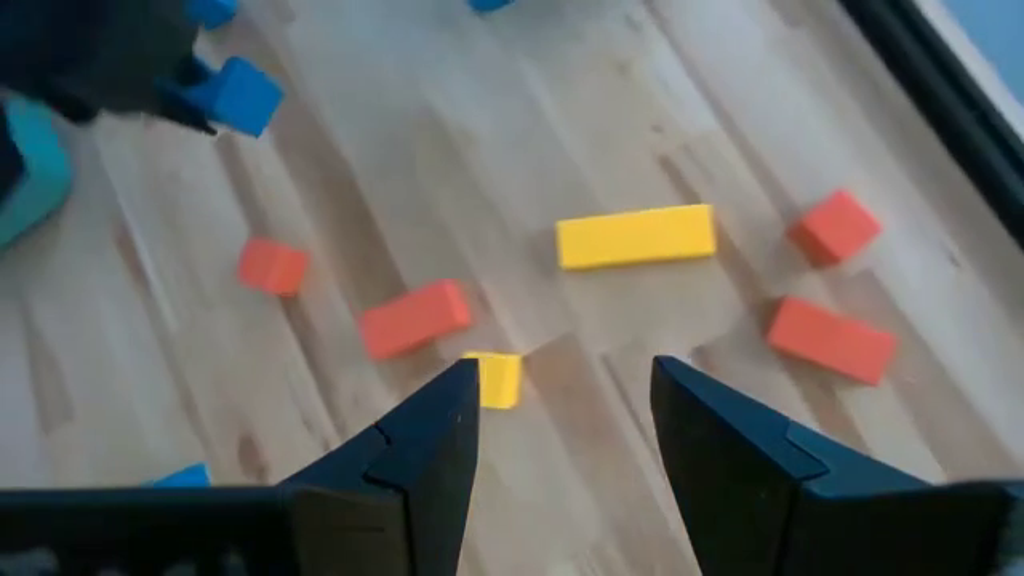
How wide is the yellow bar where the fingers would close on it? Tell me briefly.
About 0.031 m.
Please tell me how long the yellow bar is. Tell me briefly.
Probably 0.093 m.
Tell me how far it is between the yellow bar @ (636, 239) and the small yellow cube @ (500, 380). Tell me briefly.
Around 0.115 m.
